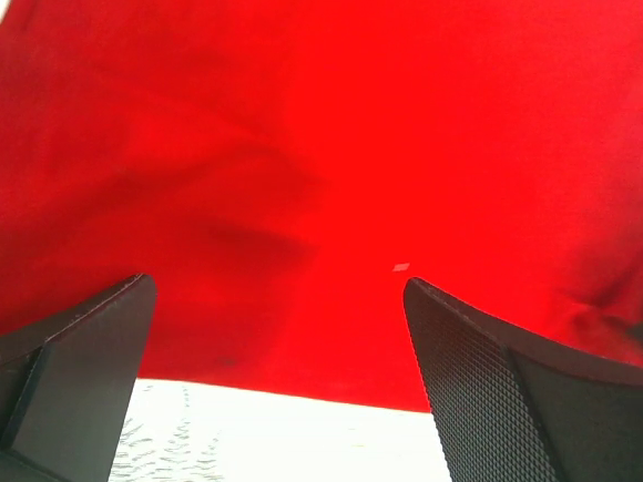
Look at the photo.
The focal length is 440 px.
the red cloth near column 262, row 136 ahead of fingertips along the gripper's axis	5.7 cm
